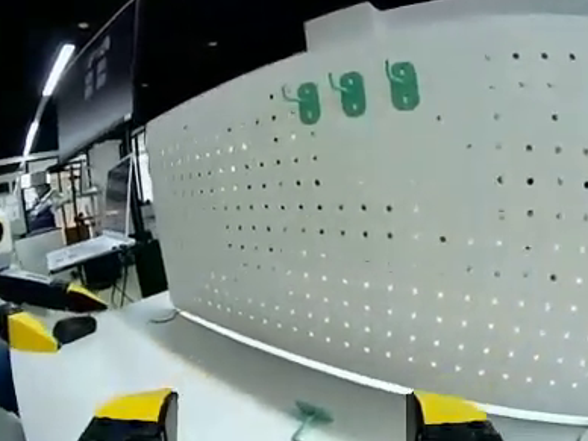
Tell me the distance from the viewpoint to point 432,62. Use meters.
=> 0.234 m.
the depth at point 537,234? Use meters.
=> 0.205 m.
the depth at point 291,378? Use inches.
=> 14.2 in.
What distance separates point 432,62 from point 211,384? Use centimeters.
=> 42.5 cm.
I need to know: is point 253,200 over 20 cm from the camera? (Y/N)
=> Y.
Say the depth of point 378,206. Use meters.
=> 0.294 m.
